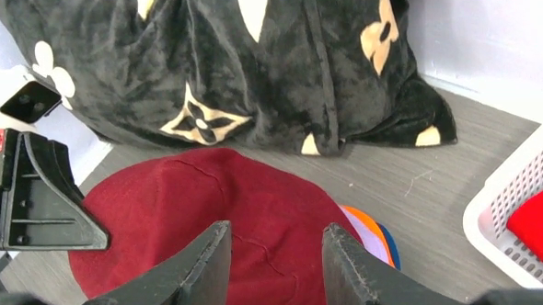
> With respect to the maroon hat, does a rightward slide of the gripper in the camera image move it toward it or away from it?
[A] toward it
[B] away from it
[B] away from it
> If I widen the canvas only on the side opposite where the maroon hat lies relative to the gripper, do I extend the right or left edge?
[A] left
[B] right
[B] right
